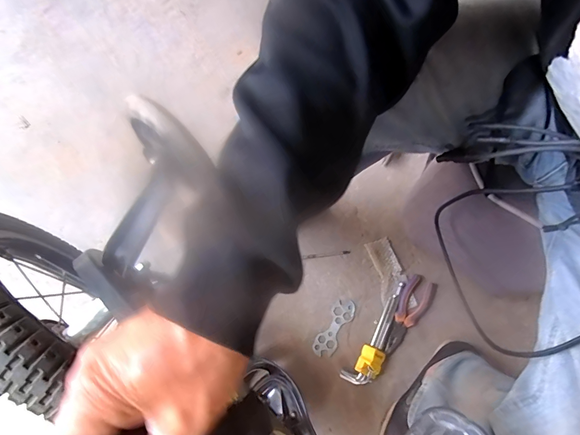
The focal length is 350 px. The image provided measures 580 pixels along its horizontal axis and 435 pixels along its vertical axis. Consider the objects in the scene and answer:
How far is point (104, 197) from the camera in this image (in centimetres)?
80.7

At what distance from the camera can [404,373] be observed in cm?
67.5

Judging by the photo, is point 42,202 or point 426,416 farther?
point 42,202

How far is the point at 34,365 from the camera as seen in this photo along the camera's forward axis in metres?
0.22

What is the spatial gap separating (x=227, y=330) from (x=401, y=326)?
612mm

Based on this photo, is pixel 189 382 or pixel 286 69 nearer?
pixel 189 382

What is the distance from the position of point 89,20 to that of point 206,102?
15.48 inches

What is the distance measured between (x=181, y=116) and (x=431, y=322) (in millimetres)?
747

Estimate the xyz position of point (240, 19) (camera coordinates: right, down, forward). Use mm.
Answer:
(-130, -524, 955)

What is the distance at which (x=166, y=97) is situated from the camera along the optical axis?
880 mm

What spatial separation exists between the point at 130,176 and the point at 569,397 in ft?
2.83

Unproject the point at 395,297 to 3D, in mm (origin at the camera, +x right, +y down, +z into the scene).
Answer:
(219, 168, 713)

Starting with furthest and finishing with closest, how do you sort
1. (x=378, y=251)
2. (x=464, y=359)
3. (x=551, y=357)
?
(x=378, y=251)
(x=464, y=359)
(x=551, y=357)

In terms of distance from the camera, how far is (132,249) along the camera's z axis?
1.203 ft

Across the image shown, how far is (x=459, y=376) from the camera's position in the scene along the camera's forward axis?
51.2 cm

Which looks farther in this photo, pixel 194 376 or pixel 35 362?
pixel 35 362

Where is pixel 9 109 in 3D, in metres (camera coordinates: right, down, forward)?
(-0.664, -0.255, 0.848)

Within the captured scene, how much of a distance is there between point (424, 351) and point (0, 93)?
1138 millimetres

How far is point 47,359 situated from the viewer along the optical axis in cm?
22.7

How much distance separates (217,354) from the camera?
0.16 metres

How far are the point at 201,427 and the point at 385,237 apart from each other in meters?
0.65

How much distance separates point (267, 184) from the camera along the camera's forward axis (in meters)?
0.18

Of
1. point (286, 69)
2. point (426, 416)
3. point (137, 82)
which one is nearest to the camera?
point (286, 69)
